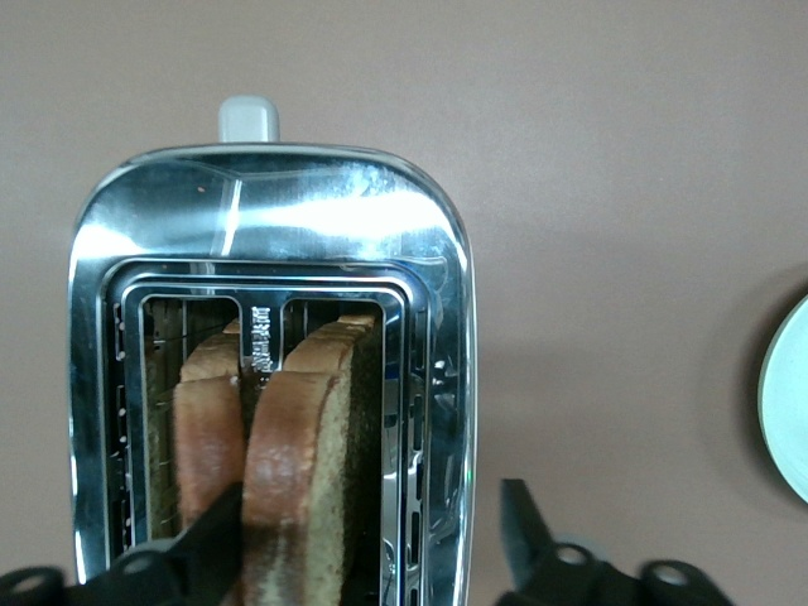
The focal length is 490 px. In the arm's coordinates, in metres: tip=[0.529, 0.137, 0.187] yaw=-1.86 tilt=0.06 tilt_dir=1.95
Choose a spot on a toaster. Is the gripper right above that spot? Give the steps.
Toaster: pixel (282, 239)
Where the gripper would land: (382, 471)
Gap right in the image ≈ -0.033 m
Gap up in the image ≈ 0.085 m
Image right, in the arm's axes = (cos(yaw), sin(yaw)) = (cos(-1.86), sin(-1.86)) = (-0.285, -0.958)
Image up, in the arm's axes = (-sin(yaw), cos(yaw)) = (0.958, -0.285)
Move = gap right × image right + gap up × image up = -0.033 × (-0.285, -0.958) + 0.085 × (0.958, -0.285) = (0.091, 0.007) m
Goal = tip + move = (0.529, 0.137) + (0.091, 0.007) = (0.620, 0.144) m
Length of the move = √(0.091² + 0.007²) = 0.091 m
Lined up (within 0.02 m)? 0.091 ≥ 0.02, so no
